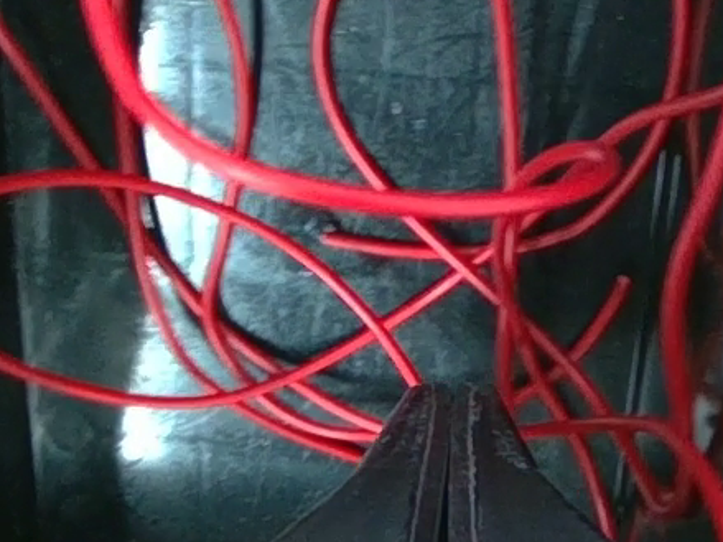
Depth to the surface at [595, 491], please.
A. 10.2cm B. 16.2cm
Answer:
B
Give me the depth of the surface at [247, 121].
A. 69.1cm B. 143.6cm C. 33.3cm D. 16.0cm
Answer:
D
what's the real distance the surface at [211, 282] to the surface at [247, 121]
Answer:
2.7cm.
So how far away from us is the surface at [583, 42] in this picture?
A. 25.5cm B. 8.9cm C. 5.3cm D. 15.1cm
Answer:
D
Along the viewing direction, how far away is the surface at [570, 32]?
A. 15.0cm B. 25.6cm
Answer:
A
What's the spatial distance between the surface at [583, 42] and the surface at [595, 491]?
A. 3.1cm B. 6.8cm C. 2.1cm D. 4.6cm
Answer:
B
